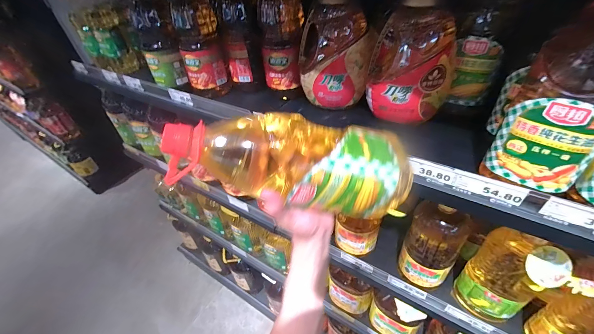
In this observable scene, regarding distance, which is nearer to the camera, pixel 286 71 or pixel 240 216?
pixel 286 71

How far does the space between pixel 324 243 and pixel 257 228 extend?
789mm

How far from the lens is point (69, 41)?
1.537 m

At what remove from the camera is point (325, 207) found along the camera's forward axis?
329 millimetres

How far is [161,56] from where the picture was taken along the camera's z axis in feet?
2.230

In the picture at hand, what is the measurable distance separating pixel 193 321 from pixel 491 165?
157.6cm

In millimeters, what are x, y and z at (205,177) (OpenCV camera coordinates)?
(-327, 38, 950)

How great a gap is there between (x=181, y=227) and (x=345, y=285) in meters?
1.056

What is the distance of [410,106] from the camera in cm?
50.1

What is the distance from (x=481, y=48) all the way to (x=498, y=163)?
0.730ft

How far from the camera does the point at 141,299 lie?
165.9 centimetres

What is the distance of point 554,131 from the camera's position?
1.052 feet

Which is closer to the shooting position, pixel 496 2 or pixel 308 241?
pixel 308 241

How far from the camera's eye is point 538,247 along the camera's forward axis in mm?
459

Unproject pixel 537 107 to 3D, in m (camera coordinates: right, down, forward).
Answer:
(0.289, -0.071, 0.321)

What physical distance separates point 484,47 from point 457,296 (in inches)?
21.73

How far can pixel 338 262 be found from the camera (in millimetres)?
745

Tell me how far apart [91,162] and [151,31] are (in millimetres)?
1828

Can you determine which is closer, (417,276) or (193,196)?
(417,276)

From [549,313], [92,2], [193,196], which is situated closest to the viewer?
[549,313]

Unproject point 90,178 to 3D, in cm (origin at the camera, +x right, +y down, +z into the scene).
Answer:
(-159.5, 8.9, 206.2)

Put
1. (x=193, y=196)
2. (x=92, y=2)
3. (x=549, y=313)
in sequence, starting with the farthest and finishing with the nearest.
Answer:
(x=193, y=196) → (x=92, y=2) → (x=549, y=313)

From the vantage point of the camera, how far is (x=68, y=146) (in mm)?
1901
